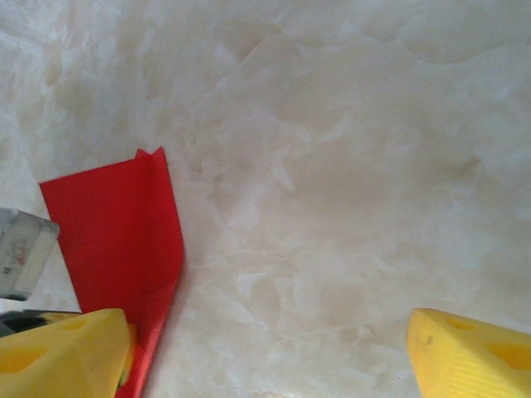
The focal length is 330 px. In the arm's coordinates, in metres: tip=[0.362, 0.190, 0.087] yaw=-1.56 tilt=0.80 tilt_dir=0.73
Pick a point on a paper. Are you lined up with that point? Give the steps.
Paper: at (114, 211)
Where the gripper would land if it went straight down: (356, 291)
Gap right in the picture ≈ -0.155 m
Gap up in the picture ≈ 0.045 m
Picture right, in the arm's axes = (cos(yaw), sin(yaw)) = (cos(-1.56), sin(-1.56)) = (0.011, -1.000)
Picture up, in the arm's axes = (-sin(yaw), cos(yaw)) = (1.000, 0.011)
Move = gap right × picture right + gap up × picture up = -0.155 × (0.011, -1.000) + 0.045 × (1.000, 0.011) = (0.043, 0.155) m
Goal = tip + move = (0.362, 0.190) + (0.043, 0.155) = (0.405, 0.345) m
Distance to move = √(0.043² + 0.155²) = 0.161 m
Lined up (within 0.02 m)? 0.161 ≥ 0.02, so no
